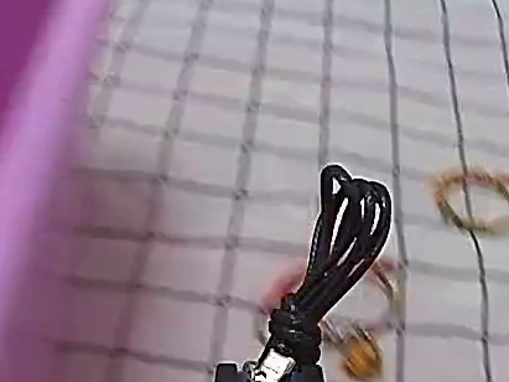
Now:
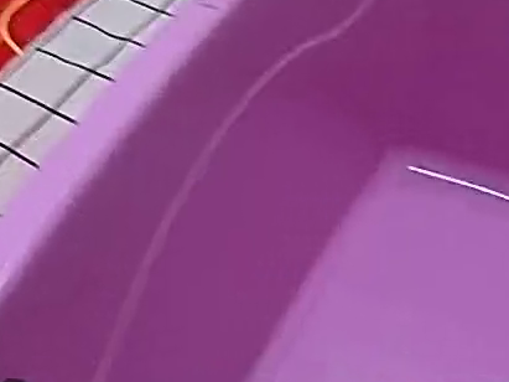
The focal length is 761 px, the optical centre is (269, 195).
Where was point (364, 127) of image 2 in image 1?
out of view
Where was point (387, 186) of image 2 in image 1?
out of view
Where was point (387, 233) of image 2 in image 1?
out of view
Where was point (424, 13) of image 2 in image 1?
out of view
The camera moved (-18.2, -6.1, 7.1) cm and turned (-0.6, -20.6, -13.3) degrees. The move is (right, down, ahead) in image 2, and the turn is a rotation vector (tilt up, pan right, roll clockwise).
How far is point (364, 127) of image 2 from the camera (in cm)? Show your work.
Match in image 1: out of view, so can't triangulate
Depth by eye ≈ 37.1 cm
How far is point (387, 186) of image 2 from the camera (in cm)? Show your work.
Match in image 1: out of view, so can't triangulate
Depth by eye ≈ 40.5 cm
